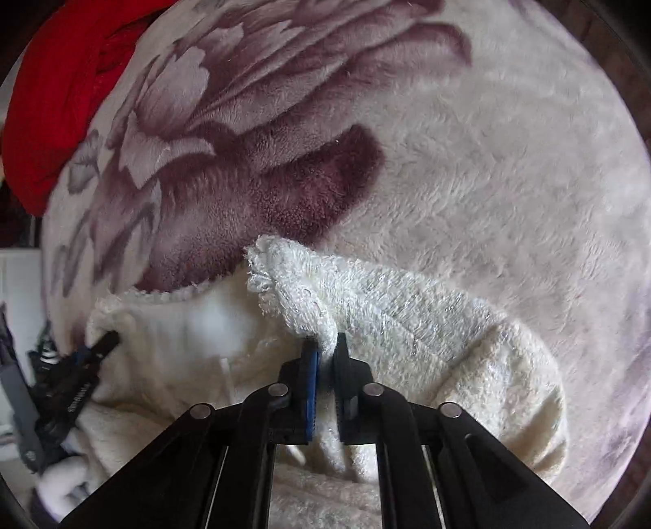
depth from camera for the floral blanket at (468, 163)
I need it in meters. 0.105 m
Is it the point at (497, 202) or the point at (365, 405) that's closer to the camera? the point at (365, 405)
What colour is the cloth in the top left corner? The cloth in the top left corner is red.
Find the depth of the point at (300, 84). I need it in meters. 0.132 m
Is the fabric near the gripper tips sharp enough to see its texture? Yes, the fabric's fuzzy texture is clearly visible near the gripper tips.
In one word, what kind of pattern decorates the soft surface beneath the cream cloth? Floral
